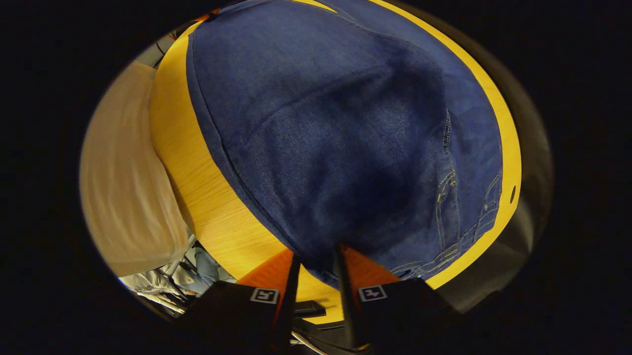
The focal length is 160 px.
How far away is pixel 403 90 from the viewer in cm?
9.8

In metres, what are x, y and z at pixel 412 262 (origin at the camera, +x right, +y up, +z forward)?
(0.108, -0.103, 0.132)

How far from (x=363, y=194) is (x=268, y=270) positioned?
3.70 inches

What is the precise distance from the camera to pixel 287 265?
0.10 m

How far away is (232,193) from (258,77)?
0.352ft

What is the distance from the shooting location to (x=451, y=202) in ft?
0.39

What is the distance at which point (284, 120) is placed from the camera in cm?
10.0

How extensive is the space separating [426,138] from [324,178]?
99mm

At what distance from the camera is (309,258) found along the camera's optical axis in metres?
0.12

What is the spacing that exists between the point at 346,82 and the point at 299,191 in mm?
102

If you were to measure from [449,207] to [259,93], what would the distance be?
0.21 metres

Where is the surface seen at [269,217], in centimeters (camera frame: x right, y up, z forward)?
(-3.6, -3.2, 11.4)

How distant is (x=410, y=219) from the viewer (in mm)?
122

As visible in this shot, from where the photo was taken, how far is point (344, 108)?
0.335 ft

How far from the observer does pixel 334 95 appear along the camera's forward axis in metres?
0.10

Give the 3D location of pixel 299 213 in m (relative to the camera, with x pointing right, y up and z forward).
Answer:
(-0.013, -0.027, 0.117)

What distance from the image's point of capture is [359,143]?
10.7cm

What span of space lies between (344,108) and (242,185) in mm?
99
